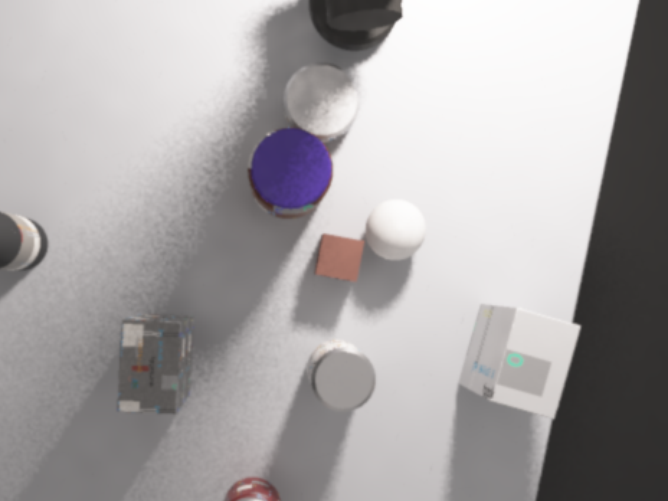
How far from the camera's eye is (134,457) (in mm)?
1068

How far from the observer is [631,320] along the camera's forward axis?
1.834 meters

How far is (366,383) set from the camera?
0.966 m

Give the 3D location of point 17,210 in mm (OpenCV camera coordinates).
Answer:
(-357, -44, 1068)

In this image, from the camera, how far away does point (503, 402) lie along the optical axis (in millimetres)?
933

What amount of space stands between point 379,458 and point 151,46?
1.755 feet

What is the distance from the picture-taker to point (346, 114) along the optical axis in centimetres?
106.0

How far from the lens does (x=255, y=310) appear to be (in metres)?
1.082

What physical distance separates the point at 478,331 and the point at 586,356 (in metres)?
0.830

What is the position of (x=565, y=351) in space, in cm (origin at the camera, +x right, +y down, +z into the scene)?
(22.5, 10.0, 93.9)

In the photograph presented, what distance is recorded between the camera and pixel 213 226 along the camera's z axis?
1.082 metres

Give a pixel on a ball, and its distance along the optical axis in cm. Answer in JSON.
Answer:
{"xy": [395, 229], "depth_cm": 102.9}

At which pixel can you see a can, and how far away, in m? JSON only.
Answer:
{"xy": [340, 376], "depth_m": 0.964}

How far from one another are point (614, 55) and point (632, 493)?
1015 millimetres

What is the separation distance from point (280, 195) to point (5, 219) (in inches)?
10.68

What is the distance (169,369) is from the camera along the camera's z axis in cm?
91.3
